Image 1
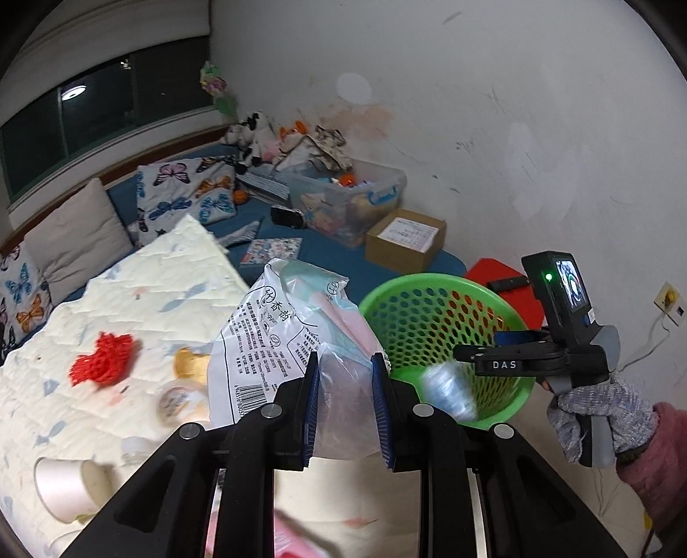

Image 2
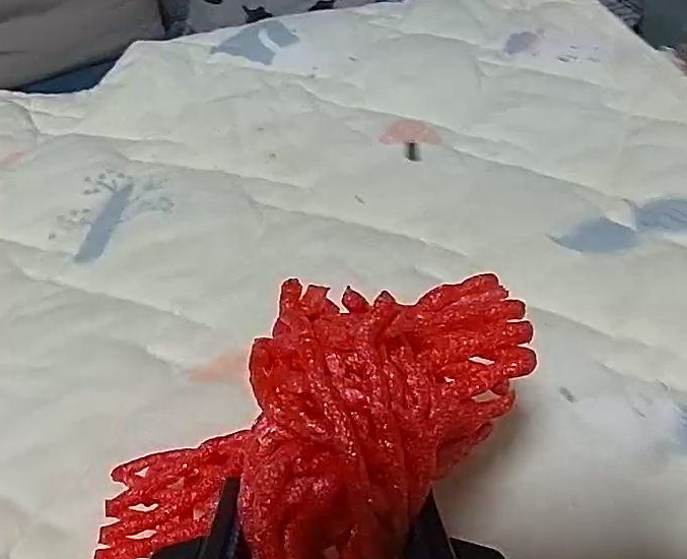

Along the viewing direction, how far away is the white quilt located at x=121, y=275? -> Roughly 21.6cm from the viewpoint.
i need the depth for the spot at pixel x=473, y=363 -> Maybe 11.7cm.
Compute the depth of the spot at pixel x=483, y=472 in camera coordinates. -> The depth is 15.9cm.
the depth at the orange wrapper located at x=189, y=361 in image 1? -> I'd estimate 25.4cm.
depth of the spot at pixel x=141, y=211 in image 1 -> The depth is 113.6cm.
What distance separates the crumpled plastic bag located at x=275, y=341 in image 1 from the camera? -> The camera is 13.5cm from the crumpled plastic bag located at x=275, y=341 in image 1.
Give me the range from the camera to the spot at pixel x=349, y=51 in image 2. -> Roughly 32.4cm from the viewpoint.
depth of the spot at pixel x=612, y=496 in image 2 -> I'd say 15.1cm.
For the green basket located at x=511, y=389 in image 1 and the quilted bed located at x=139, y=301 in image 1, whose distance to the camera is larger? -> The quilted bed is further away.
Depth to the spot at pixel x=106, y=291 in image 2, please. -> 21.1cm from the camera.
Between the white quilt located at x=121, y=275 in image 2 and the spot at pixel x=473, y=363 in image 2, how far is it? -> My estimate is 14.5cm.
